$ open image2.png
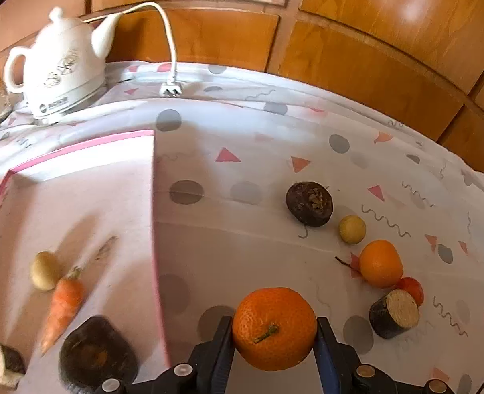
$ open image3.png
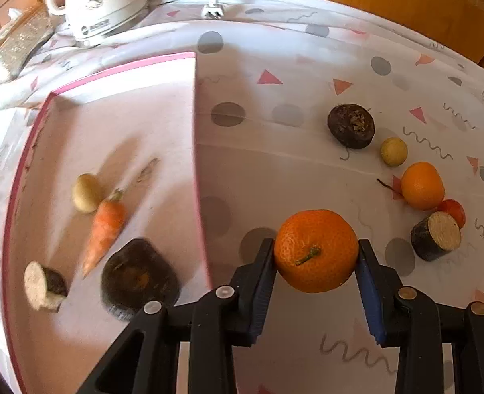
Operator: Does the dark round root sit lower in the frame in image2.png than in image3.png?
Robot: yes
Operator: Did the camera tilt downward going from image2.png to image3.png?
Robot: yes
